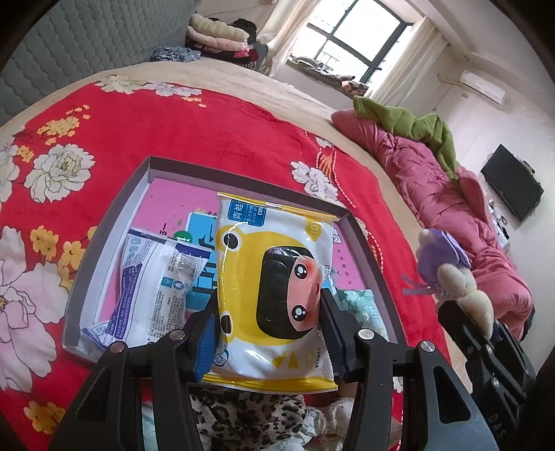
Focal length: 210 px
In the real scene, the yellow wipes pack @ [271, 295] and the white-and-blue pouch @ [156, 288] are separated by 3.2 inches, point to point.
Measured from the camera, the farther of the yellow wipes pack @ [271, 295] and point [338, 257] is point [338, 257].
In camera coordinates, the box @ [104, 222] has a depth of 5.4 inches.
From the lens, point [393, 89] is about 81.3 inches away.
